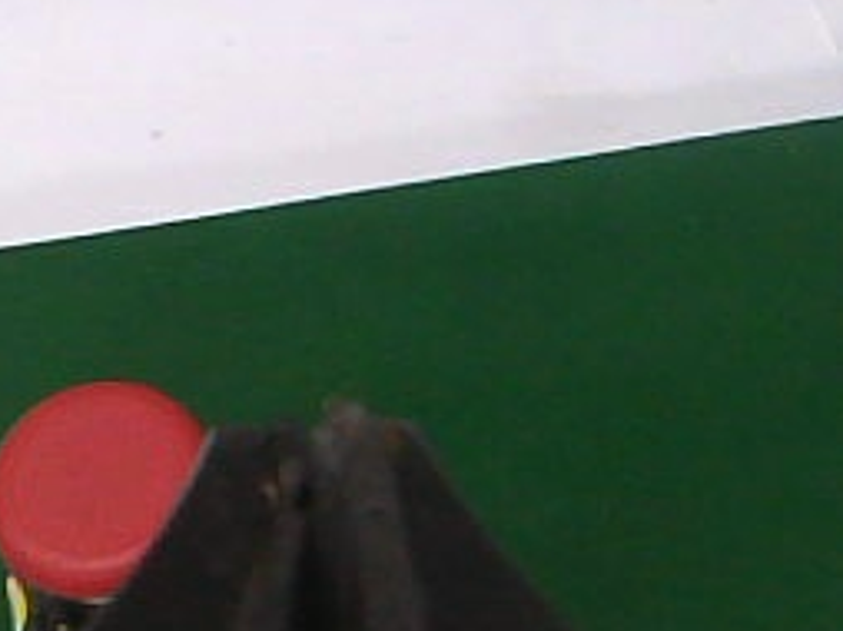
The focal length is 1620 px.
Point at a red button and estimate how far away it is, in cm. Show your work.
Location: (87, 479)
Opposite edges: (21, 575), (146, 387)
Span in pixels = sqrt((146 - 21)**2 + (575 - 387)**2) = 226 px
Physical span ~ 3.8 cm
Depth = focal length * physical span / span in pixels = 1620 * 3.8 / 226 = 27.2 cm
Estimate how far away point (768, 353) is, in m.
0.36
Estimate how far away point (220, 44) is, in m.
0.52
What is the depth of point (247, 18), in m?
0.52
